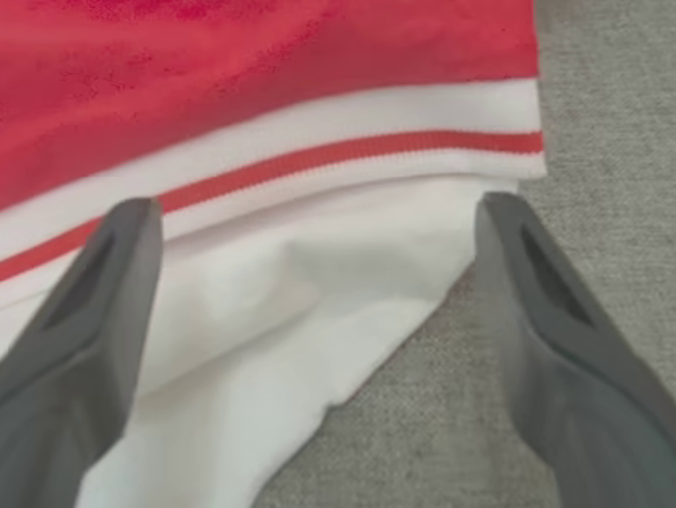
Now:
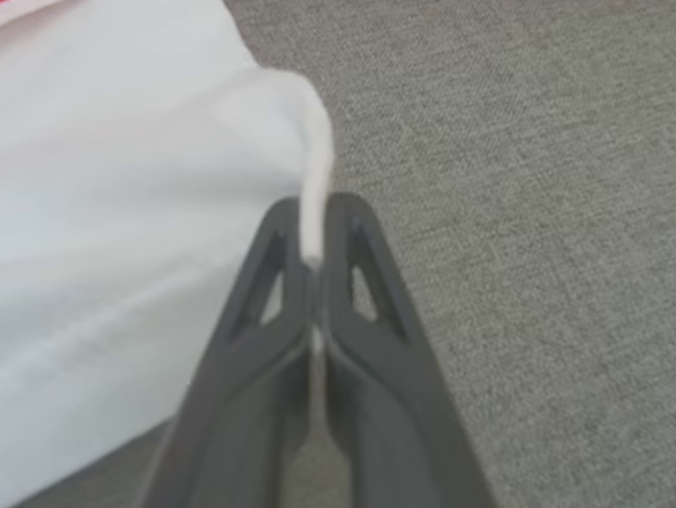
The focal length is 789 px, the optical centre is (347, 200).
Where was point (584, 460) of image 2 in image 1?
out of view
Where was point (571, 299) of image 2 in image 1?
out of view
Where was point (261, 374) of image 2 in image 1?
on the gripper
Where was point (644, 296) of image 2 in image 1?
out of view
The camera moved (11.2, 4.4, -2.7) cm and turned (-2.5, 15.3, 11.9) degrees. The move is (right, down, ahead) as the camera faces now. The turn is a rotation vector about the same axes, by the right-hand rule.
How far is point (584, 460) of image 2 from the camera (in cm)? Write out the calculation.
Same point in image 1: out of view, so can't triangulate
Estimated depth: about 13.1 cm
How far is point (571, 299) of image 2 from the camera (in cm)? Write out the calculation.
Same point in image 1: out of view, so can't triangulate
Estimated depth: about 14.7 cm
